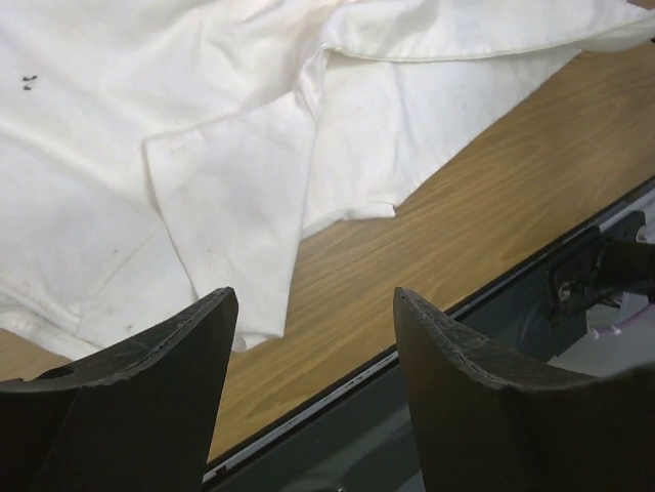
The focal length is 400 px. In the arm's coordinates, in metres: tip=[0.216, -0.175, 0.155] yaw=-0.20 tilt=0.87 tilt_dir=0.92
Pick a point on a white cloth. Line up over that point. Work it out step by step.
White cloth: at (185, 137)
Where the gripper would land: (227, 252)
Error right in the image ≈ -0.023 m
Error up in the image ≈ 0.075 m
Image right, in the arm's axes = (cos(yaw), sin(yaw)) = (cos(-0.20), sin(-0.20)) = (0.980, -0.199)
Image up, in the arm's axes = (-sin(yaw), cos(yaw)) = (0.199, 0.980)
Move = error right × image right + error up × image up = -0.023 × (0.980, -0.199) + 0.075 × (0.199, 0.980) = (-0.008, 0.078) m
Target = tip + move = (0.216, -0.175) + (-0.008, 0.078) = (0.208, -0.097) m
Length of the move = √((-0.008)² + 0.078²) = 0.078 m
Lined up before the move (within 0.02 m)? 0.078 ≥ 0.02, so no
